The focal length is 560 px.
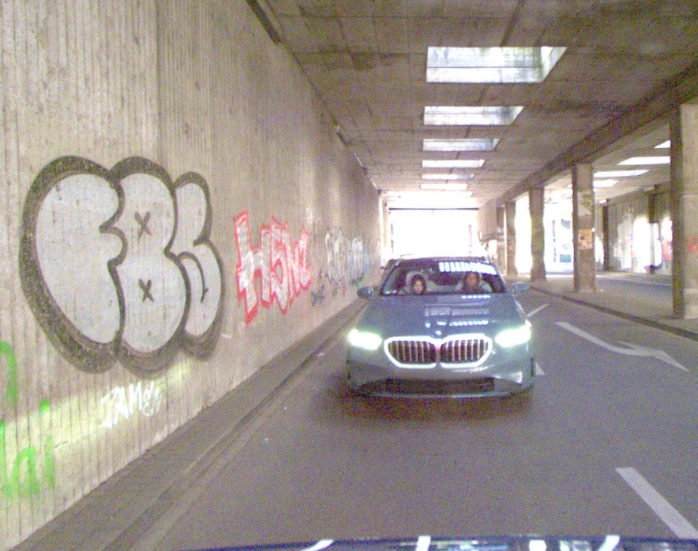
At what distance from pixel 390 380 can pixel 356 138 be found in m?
12.1

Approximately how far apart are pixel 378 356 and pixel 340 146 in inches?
443

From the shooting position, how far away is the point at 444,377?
4.92m

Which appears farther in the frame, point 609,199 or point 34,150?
point 609,199

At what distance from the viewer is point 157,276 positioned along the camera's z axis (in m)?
4.80

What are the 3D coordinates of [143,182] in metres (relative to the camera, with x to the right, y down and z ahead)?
(-1.55, -0.73, 4.57)

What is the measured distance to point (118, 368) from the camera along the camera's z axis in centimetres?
415

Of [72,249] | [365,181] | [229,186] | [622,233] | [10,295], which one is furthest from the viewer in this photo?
[622,233]

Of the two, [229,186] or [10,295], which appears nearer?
[10,295]

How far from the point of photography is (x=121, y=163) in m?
4.26

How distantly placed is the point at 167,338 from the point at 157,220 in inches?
38.8

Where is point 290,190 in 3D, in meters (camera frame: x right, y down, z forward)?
(-0.89, -1.42, 9.45)

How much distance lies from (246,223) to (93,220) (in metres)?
3.23

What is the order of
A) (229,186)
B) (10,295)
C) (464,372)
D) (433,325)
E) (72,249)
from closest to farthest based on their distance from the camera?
(10,295)
(72,249)
(464,372)
(433,325)
(229,186)

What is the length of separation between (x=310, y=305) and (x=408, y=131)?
6.26 m

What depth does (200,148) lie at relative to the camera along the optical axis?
570 cm

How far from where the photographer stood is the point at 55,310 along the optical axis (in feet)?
11.6

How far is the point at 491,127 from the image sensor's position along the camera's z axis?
1428 centimetres

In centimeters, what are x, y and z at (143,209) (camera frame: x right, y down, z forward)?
(-153, -52, 455)

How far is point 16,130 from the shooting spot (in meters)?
3.23

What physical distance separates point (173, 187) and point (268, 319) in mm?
3237

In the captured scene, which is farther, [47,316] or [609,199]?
[609,199]

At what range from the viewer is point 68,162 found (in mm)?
3653
